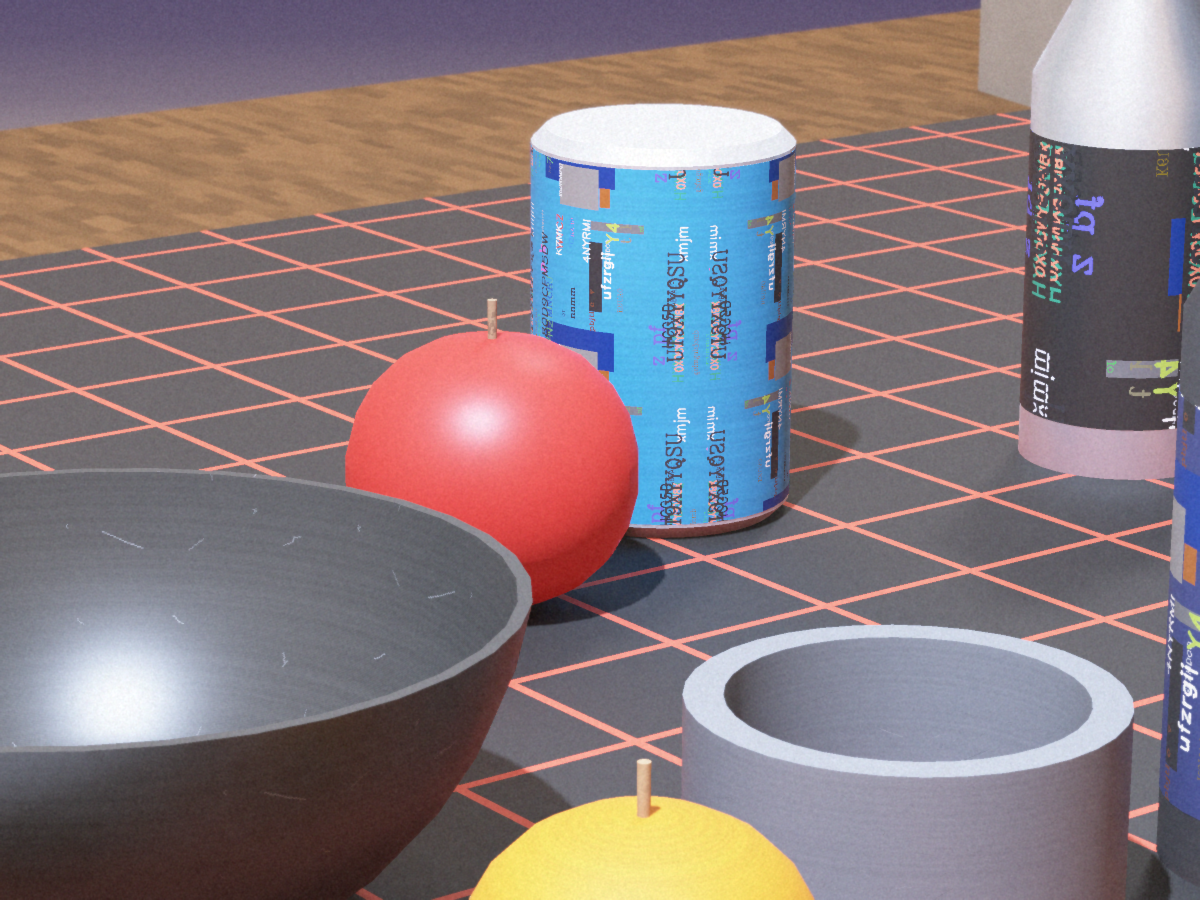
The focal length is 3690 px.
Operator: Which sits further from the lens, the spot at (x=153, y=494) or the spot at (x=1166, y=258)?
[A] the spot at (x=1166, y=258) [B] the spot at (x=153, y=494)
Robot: [A] the spot at (x=1166, y=258)
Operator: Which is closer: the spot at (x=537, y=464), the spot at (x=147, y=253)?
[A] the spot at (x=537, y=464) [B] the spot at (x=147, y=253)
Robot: [A] the spot at (x=537, y=464)
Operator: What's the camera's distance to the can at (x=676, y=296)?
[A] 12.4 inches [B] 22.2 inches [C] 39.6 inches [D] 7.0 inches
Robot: [C] 39.6 inches
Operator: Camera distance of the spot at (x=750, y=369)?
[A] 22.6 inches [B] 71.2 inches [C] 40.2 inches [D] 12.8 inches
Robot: [C] 40.2 inches
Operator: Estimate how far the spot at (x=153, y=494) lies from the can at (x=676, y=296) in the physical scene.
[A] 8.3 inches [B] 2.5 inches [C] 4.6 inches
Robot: [A] 8.3 inches
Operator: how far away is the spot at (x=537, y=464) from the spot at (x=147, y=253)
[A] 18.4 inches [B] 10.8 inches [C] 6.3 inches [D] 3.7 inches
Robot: [A] 18.4 inches
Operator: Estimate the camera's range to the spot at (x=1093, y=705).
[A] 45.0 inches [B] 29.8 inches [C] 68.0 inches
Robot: [B] 29.8 inches
